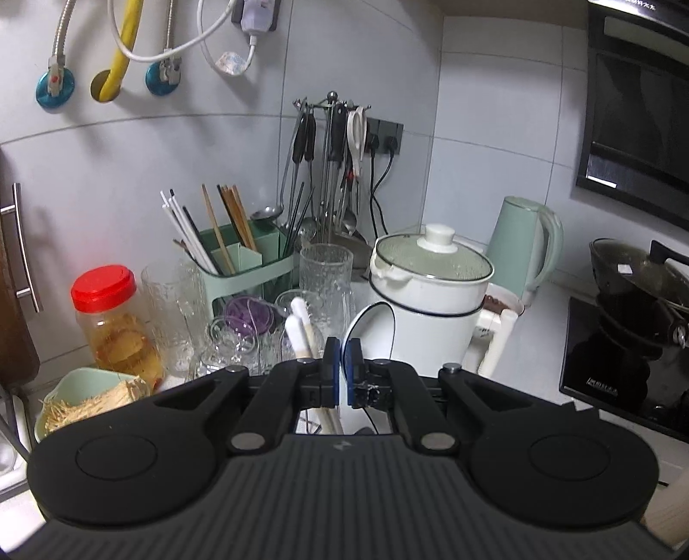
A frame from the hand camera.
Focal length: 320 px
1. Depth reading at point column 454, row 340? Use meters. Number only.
0.415
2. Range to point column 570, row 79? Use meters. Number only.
0.642
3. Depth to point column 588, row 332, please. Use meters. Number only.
0.586
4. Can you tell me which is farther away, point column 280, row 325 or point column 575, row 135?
point column 575, row 135
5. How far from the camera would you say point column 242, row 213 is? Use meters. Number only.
0.427
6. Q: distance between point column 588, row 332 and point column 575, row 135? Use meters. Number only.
0.558
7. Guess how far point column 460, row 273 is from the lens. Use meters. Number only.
0.386
